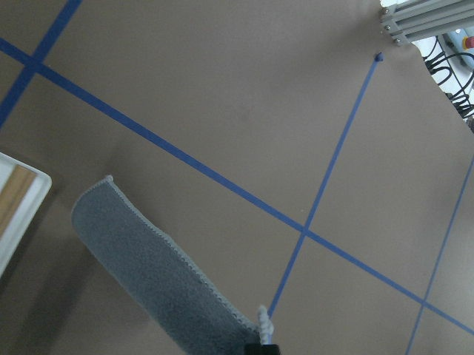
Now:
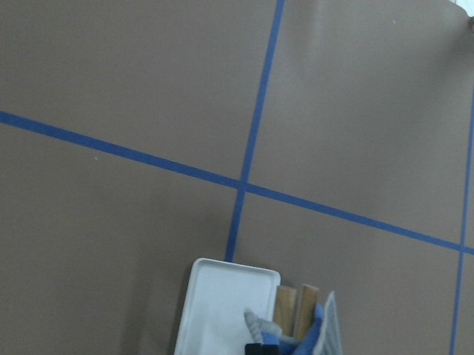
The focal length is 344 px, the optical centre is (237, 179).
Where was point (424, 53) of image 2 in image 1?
[327, 25]
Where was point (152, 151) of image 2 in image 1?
out of view
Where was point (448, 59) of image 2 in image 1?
[353, 43]
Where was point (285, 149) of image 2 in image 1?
[124, 57]
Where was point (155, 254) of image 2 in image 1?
out of view
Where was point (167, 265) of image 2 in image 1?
out of view
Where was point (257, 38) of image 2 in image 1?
out of view
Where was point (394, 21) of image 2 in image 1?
out of view
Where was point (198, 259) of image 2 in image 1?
out of view
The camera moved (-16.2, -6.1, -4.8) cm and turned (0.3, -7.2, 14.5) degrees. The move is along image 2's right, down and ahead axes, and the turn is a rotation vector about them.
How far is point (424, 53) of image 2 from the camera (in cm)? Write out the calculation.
In image 1: (327, 25)
Lens distortion: small
With the camera's turn undone = (327, 25) rotated by (-0.3, 7.2, -14.5) degrees = (331, -2)
Disparity in x = 331 − 424 = -93 px
Pixels from centre = 331 − 237 = 94 px
Depth = (focal length × move right − pixels from centre × move ahead) / disparity = (344 × (-16.2) − 94 × (-4.8)) / (-93) = (-5572.8 − (-451.2)) / (-93) = -5121.6 / (-93) = 55.1 cm
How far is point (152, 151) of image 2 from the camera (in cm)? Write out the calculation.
In image 1: out of view, so can't triangulate
Estimated depth ≈ 35.9 cm
